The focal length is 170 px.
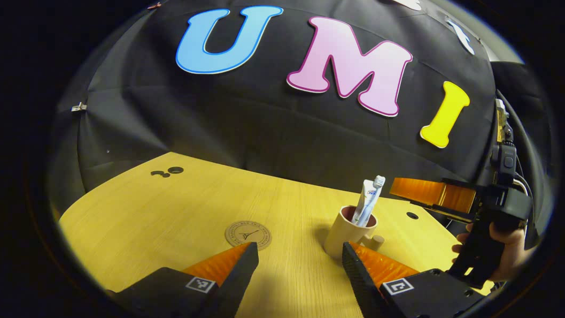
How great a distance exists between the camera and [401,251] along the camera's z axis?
0.269 m

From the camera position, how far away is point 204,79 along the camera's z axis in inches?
17.18

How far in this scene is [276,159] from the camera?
564 mm

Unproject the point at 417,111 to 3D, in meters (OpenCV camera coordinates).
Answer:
(0.434, -0.192, 0.417)

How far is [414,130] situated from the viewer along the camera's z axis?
446mm

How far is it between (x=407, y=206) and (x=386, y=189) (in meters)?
0.125

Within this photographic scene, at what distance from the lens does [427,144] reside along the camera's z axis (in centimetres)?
45.5

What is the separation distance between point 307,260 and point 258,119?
0.436 m

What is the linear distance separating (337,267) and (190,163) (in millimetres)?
553

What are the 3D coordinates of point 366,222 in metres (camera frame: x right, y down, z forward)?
(0.141, 0.122, 0.246)

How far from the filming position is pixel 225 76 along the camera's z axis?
434 millimetres

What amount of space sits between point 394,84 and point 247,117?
0.468 m

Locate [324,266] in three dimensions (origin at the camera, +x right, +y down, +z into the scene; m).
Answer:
(0.068, 0.214, 0.239)

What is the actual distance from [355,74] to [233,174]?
507 millimetres

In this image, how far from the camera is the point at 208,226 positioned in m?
0.290

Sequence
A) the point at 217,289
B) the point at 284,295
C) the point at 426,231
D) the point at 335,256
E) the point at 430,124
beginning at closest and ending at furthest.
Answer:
the point at 217,289 < the point at 284,295 < the point at 335,256 < the point at 426,231 < the point at 430,124

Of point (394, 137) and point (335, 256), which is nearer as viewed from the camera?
point (335, 256)

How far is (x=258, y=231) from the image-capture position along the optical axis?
0.312 meters

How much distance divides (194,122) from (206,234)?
41.9 centimetres

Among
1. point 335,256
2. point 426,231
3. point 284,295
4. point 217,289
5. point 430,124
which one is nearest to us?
point 217,289

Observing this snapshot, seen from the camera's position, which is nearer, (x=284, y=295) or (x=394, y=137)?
(x=284, y=295)

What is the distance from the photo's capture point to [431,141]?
17.61 inches

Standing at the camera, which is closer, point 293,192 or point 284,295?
point 284,295
